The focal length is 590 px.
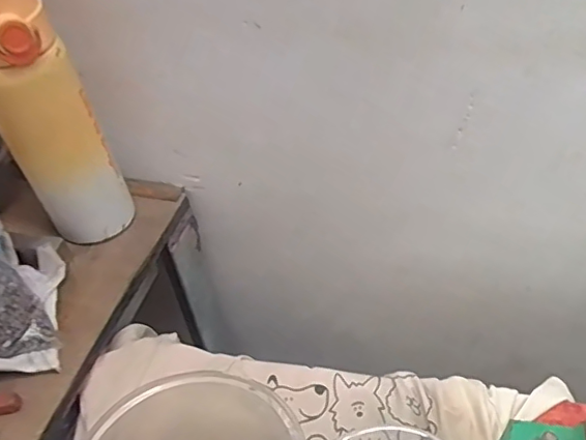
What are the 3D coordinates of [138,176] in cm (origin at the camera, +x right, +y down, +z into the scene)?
(-14.6, -4.0, 58.7)

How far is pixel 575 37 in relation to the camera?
0.374 meters

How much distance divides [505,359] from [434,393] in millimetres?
279

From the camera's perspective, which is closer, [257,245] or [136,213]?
[136,213]

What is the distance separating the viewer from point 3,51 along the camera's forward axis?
40.5 cm

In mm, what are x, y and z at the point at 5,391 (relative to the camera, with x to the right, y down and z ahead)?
(-210, 128, 444)

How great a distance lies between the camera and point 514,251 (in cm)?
53.6

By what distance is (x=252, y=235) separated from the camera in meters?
0.633

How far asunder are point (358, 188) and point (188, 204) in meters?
0.169

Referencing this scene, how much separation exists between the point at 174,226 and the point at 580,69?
373 millimetres

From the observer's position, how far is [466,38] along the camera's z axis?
1.315 feet

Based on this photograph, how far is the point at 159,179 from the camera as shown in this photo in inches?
23.89

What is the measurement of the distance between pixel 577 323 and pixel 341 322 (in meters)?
0.265

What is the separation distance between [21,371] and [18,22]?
0.244m

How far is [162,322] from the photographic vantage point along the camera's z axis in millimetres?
646

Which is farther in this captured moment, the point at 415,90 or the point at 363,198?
the point at 363,198

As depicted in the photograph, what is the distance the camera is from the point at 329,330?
0.700 meters

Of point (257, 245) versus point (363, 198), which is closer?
point (363, 198)

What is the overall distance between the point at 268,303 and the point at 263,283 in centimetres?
3.0

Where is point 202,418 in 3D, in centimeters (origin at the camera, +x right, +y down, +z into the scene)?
(-7.0, 15.4, 44.9)

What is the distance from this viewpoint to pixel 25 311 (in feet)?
1.520

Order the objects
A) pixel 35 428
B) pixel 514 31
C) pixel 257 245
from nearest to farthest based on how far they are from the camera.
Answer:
pixel 514 31 → pixel 35 428 → pixel 257 245

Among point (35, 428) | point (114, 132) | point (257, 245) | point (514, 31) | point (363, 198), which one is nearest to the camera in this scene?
point (514, 31)
